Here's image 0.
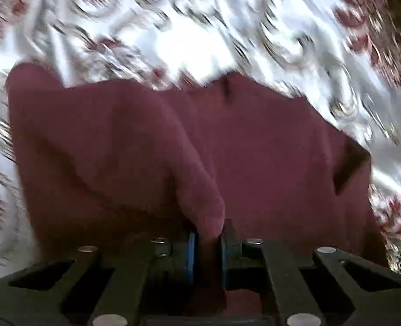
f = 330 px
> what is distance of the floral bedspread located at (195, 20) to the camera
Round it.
0.35 metres
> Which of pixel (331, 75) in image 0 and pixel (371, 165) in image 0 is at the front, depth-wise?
Pixel (371, 165) in image 0
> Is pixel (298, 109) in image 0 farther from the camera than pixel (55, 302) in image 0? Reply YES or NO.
YES
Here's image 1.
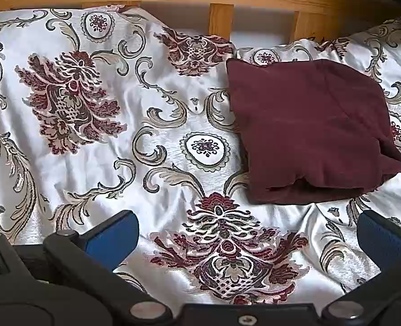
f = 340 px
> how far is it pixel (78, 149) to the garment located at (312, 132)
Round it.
0.29 metres
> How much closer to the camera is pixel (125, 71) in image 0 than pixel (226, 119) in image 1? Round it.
0.20 metres
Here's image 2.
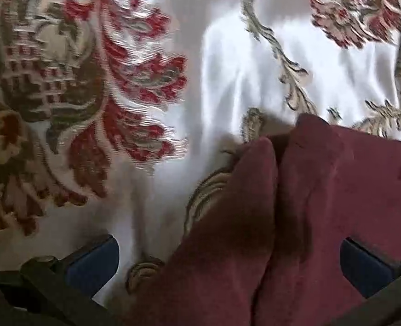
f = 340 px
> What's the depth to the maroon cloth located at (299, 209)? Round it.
0.16 metres
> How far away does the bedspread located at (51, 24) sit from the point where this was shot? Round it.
0.13 metres
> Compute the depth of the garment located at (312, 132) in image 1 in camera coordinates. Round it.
0.41 metres
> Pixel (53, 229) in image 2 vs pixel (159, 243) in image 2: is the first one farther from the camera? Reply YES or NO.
NO
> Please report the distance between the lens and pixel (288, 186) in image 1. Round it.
0.37 metres
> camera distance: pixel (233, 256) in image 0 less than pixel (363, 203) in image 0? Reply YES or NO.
YES
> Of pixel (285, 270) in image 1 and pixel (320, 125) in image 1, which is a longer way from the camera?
Pixel (320, 125) in image 1
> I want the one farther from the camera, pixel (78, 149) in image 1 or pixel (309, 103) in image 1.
Pixel (309, 103) in image 1
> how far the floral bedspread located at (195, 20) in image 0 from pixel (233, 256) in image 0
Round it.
0.31 metres
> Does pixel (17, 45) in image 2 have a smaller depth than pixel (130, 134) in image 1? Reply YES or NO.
YES
